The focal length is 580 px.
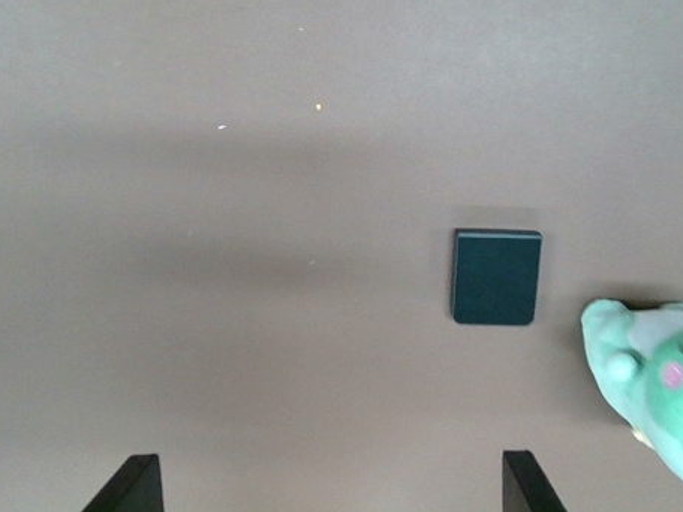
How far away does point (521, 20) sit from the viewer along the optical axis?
1.440ft

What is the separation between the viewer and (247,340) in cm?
53.9

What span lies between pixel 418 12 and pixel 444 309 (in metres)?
0.248

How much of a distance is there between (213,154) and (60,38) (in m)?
0.152

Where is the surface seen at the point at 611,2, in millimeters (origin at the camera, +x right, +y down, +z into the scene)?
(207, -194, 429)

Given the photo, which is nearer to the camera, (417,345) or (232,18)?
(232,18)

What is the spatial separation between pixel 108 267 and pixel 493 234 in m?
0.342

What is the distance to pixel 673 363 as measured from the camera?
36.5 cm

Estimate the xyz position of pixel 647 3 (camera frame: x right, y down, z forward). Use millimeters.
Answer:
(234, -193, 426)

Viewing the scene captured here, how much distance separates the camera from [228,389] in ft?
1.824

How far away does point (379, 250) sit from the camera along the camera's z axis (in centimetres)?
50.3

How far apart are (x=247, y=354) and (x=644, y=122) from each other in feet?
1.299

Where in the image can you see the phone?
(496, 279)

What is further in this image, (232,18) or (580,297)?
(580,297)

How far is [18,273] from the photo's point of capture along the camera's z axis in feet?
1.778

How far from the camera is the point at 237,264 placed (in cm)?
51.9

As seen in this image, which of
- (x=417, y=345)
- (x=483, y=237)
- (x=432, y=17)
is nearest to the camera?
(x=432, y=17)

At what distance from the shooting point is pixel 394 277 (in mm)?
509
